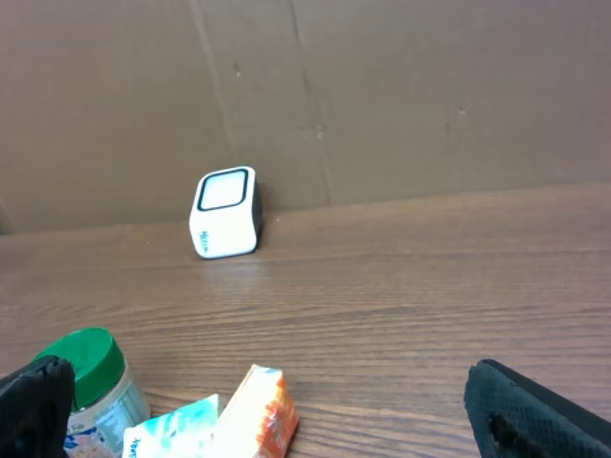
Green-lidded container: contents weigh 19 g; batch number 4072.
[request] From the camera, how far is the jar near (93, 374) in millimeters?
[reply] 262 mm.
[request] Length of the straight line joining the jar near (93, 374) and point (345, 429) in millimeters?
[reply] 178 mm.
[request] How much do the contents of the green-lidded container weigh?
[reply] The contents of the green-lidded container weigh 19 g.
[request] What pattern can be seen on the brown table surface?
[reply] Streaky wood grain
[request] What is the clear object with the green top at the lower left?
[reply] It is a small jar or tub with a green lid.
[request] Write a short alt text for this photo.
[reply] A wooden tabletop with a green-lidded container, small packages and a white device near the back, seen between two dark gripper fingers.
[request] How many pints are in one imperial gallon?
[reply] 8 pints
